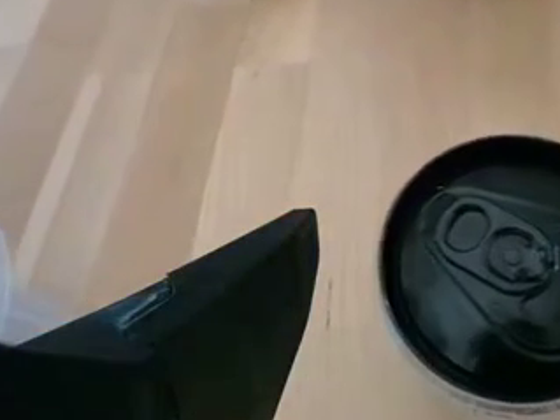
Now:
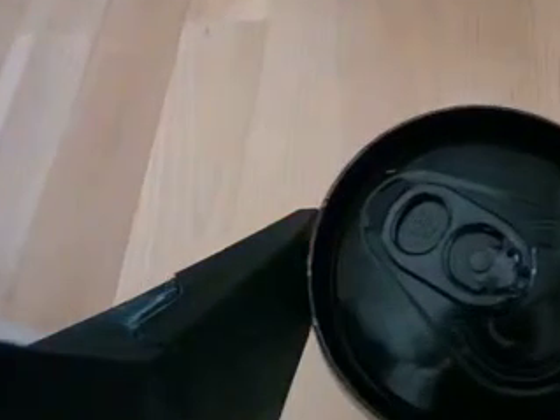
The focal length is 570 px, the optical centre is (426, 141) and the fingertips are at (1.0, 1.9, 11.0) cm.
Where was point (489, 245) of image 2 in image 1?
[521, 244]
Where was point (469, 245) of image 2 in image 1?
[505, 244]
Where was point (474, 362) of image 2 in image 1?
[509, 334]
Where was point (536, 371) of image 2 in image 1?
[558, 341]
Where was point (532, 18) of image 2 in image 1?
[551, 56]
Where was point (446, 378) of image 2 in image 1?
[487, 345]
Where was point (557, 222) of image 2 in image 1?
out of view
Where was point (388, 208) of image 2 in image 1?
[439, 215]
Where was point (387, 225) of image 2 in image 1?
[438, 229]
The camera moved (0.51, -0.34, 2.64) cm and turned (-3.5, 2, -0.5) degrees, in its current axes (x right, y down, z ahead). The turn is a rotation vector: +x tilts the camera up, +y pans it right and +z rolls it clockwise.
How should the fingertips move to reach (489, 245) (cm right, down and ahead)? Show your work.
Match in image 1: (521, 244)
Lens distortion: small
Corrected for the turn = (521, 244) rotated by (3.5, -2, 0.5) degrees = (499, 209)
Parallax in y = 209 - 245 = -36 px
Pixels from centre = 209 - 141 = 68 px
Depth = (focal length · move down - pixels from centre · move ahead) / parallax = (570 · (-0.34) - 68 · 2.64) / (-36) = (-193.8 - 179.52) / (-36) = -373.32 / (-36) = 10.4 cm
Right of the camera = (x - centre x) · depth / focal length = (489 - 426) · 10.4 / 570 = 1.1 cm
Down from the camera = (y - centre y) · depth / focal length = (245 - 141) · 10.4 / 570 = 1.9 cm
Offset = (right, down, depth) - fingertips = (1.1, 1.9, 10.4) - (1.0, 1.9, 11.0) = (0.1, 0.0, -0.6) cm
Is that point where the fingertips would close? yes
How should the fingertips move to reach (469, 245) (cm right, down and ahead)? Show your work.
Match in image 1: (505, 244)
Lens distortion: small
Corrected for the turn = (505, 244) rotated by (3.5, -2, 0.5) degrees = (483, 209)
Parallax in y = 209 - 245 = -36 px
Pixels from centre = 209 - 141 = 68 px
Depth = (focal length · move down - pixels from centre · move ahead) / parallax = (570 · (-0.34) - 68 · 2.64) / (-36) = (-193.8 - 179.52) / (-36) = -373.32 / (-36) = 10.4 cm
Right of the camera = (x - centre x) · depth / focal length = (469 - 426) · 10.4 / 570 = 0.8 cm
Down from the camera = (y - centre y) · depth / focal length = (245 - 141) · 10.4 / 570 = 1.9 cm
Offset = (right, down, depth) - fingertips = (0.8, 1.9, 10.4) - (1.0, 1.9, 11.0) = (-0.2, 0.0, -0.6) cm
Is that point where the fingertips would close? yes
